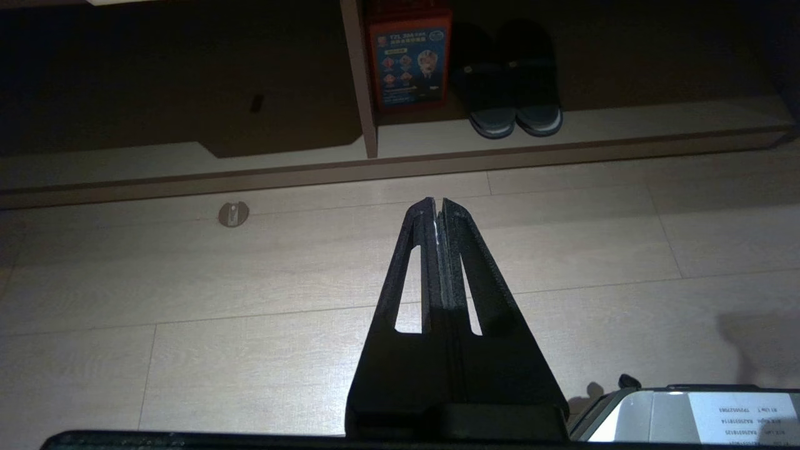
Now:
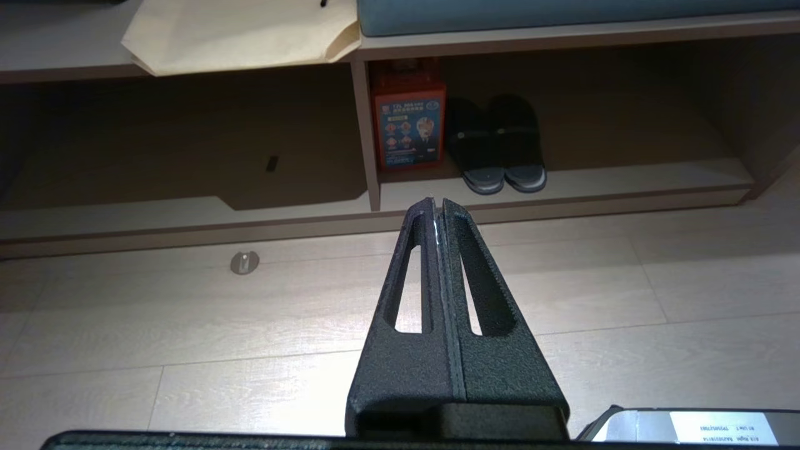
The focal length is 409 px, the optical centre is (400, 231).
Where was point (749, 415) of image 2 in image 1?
[773, 396]
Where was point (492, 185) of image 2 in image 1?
[502, 128]
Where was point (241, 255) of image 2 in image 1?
[229, 206]
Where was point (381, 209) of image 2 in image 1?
[379, 155]
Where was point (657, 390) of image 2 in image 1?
[665, 348]
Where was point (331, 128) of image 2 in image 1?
[321, 60]
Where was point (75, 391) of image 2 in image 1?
[69, 350]
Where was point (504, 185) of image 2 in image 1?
[514, 128]
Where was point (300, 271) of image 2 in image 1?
[293, 223]
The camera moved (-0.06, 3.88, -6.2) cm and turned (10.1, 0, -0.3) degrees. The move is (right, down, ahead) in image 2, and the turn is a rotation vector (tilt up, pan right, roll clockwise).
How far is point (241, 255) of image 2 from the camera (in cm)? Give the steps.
Same point in image 1: (229, 206)
Lens distortion: small
Without the rotation = (229, 206) rotated by (-10.1, 0, 0.3) degrees = (228, 277)
Disparity in y = 277 - 255 = 22 px
Pixels from centre = 277 - 231 = 46 px
Depth = (focal length * move down - pixels from centre * move ahead) / disparity = (409 * 3.88 - 46 * (-6.2)) / 22 = (1586.92 - (-285.2)) / 22 = 1872.12 / 22 = 85.1 cm
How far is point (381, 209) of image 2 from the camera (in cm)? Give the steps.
Same point in image 1: (379, 155)
Lens distortion: small
Without the rotation = (379, 155) rotated by (-10.1, 0, 0.3) degrees = (380, 228)
Disparity in y = 228 - 209 = 19 px
Pixels from centre = 228 - 231 = -3 px
Depth = (focal length * move down - pixels from centre * move ahead) / disparity = (409 * 3.88 - (-3) * (-6.2)) / 19 = (1586.92 - 18.6) / 19 = 1568.32 / 19 = 82.5 cm
